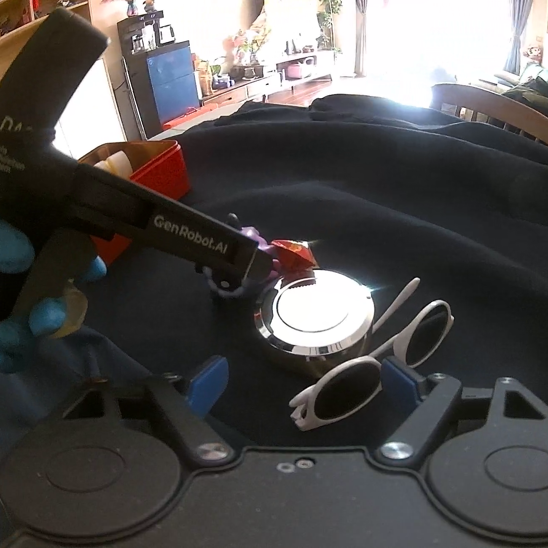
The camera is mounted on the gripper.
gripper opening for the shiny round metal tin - 74 millimeters.
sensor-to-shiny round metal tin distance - 188 millimeters.
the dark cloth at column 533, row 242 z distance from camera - 252 millimeters.
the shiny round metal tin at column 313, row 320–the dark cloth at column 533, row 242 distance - 241 millimeters.
